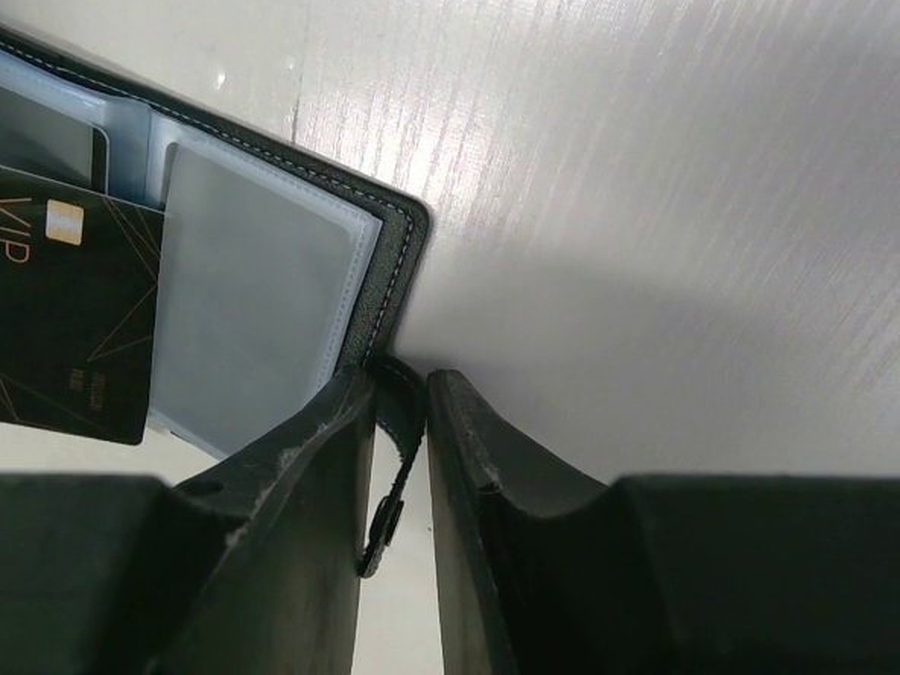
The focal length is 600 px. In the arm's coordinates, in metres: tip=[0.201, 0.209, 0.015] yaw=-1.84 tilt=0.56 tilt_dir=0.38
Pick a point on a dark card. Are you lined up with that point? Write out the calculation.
Dark card: pixel (57, 301)
Going straight down, the gripper lands at: (402, 376)
Error right in the image: about -0.094 m
Error up in the image: about 0.011 m
Image right, in the arm's axes = (cos(yaw), sin(yaw)) = (cos(-1.84), sin(-1.84)) = (-0.266, -0.964)
Image up, in the arm's axes = (-sin(yaw), cos(yaw)) = (0.964, -0.266)
Move = error right * image right + error up * image up = -0.094 * (-0.266, -0.964) + 0.011 * (0.964, -0.266) = (0.036, 0.088) m
Target = tip + move = (0.201, 0.209) + (0.036, 0.088) = (0.237, 0.297) m
Length of the move = sqrt(0.036^2 + 0.088^2) = 0.095 m
Lined up (within 0.02 m)? 0.095 >= 0.02, so no
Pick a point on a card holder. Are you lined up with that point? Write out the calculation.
Card holder: pixel (294, 253)
Going straight down, the gripper lands at: (402, 376)
Error right in the image: about -0.026 m
Error up in the image: about 0.030 m
Image right, in the arm's axes = (cos(yaw), sin(yaw)) = (cos(-1.84), sin(-1.84)) = (-0.266, -0.964)
Image up, in the arm's axes = (-sin(yaw), cos(yaw)) = (0.964, -0.266)
Move = error right * image right + error up * image up = -0.026 * (-0.266, -0.964) + 0.030 * (0.964, -0.266) = (0.036, 0.017) m
Target = tip + move = (0.201, 0.209) + (0.036, 0.017) = (0.237, 0.226) m
Length of the move = sqrt(0.036^2 + 0.017^2) = 0.040 m
Lined up (within 0.02 m)? 0.040 >= 0.02, so no
